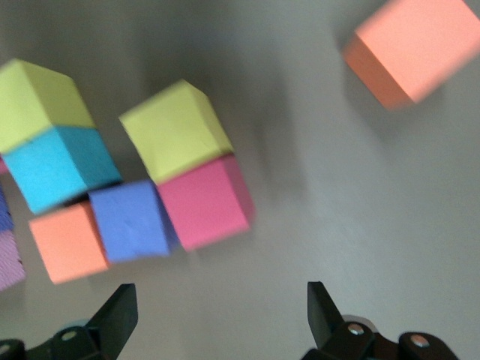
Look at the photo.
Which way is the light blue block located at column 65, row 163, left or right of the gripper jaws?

Left

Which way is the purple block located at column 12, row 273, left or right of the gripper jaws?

Left

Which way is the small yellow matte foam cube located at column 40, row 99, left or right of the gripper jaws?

Left

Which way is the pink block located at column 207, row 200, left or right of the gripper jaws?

Left

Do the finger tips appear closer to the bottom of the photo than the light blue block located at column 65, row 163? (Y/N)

Y

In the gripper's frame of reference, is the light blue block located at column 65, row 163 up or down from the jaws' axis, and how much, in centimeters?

6.5 cm up

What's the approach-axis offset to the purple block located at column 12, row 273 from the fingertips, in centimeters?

About 15.7 cm

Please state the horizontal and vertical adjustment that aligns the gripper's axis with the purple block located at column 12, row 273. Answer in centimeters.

24.7 cm left; 6.3 cm down

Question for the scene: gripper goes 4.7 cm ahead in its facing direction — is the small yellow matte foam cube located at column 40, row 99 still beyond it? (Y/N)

Y

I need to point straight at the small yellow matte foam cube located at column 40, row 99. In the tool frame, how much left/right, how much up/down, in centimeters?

15.7 cm left; 11.9 cm up

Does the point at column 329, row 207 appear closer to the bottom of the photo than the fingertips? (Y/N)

N

